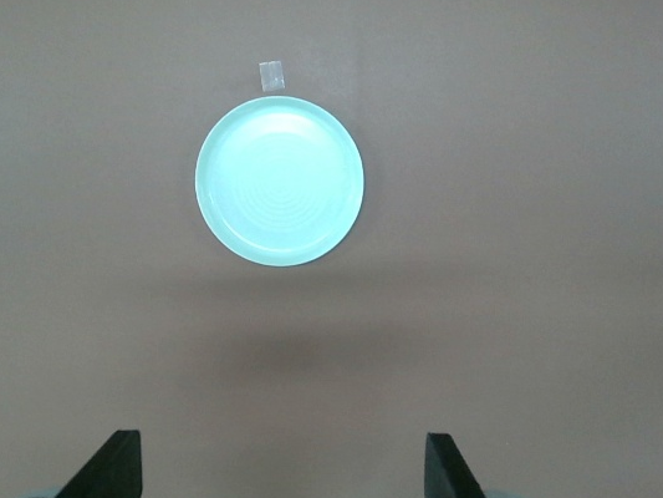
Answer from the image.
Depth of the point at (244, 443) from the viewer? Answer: 60 cm
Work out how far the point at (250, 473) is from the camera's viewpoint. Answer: 60 cm
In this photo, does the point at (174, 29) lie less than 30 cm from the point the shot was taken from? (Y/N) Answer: N
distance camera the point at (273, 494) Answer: 61 cm
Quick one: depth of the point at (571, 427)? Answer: 61 cm
